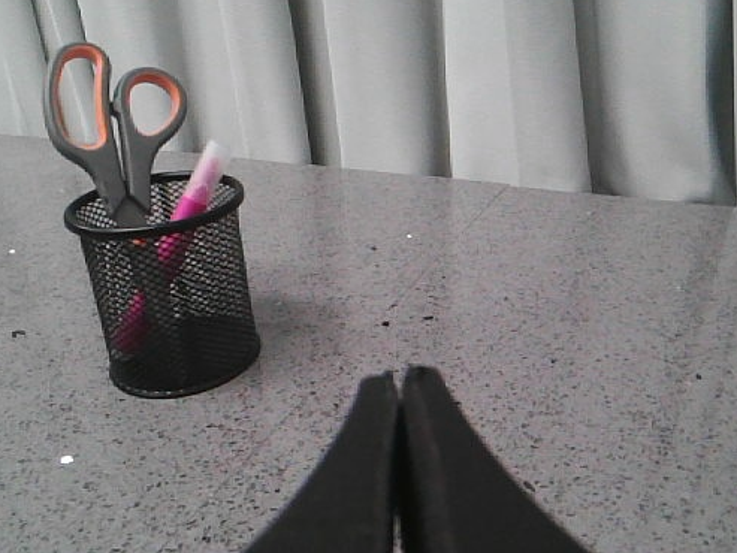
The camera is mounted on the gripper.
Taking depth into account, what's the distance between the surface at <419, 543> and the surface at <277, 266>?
17.9 in
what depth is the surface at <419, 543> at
3.2 in
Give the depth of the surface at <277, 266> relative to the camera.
20.8 in
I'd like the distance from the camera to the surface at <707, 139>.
23.6 in
